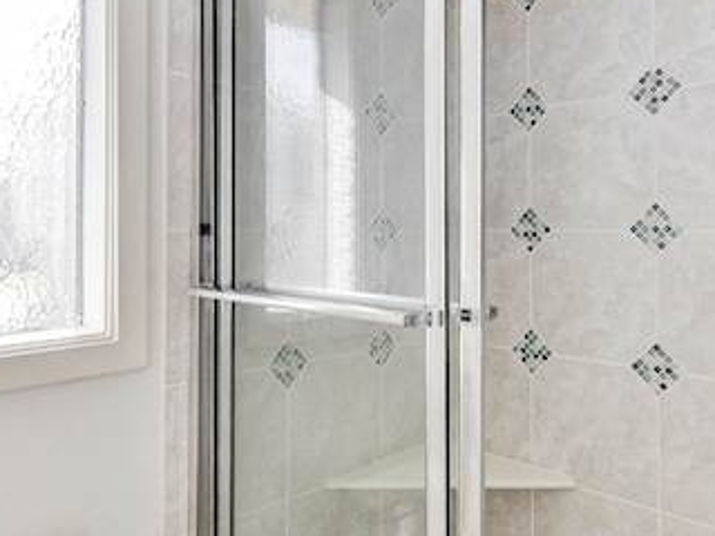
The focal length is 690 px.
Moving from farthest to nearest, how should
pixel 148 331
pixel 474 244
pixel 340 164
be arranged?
pixel 148 331 → pixel 340 164 → pixel 474 244

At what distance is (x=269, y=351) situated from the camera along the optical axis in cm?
107

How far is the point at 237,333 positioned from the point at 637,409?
34.6 inches

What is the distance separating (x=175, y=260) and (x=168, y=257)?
1cm

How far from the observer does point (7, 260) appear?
40.2 inches

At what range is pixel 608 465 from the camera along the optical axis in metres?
1.51

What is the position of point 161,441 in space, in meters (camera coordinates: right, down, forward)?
(-0.32, 0.29, 1.16)

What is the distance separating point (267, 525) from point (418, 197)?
0.59m

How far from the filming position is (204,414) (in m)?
1.18

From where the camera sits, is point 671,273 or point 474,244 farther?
point 671,273

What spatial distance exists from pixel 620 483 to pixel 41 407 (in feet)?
3.80

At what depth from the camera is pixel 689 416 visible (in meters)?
1.39

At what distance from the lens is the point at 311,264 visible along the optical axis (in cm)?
99

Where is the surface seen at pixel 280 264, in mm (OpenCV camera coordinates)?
(-116, -6, 1042)

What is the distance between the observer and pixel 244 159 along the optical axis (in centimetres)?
110

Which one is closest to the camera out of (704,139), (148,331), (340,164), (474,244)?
(474,244)

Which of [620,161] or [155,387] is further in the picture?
[620,161]

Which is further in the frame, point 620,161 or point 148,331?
point 620,161

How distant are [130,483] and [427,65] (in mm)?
806

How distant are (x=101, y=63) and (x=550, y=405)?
1188 mm

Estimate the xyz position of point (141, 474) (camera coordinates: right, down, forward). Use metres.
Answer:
(-0.35, 0.34, 1.14)

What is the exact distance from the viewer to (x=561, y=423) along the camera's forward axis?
1.58 metres

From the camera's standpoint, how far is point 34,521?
1.02 m
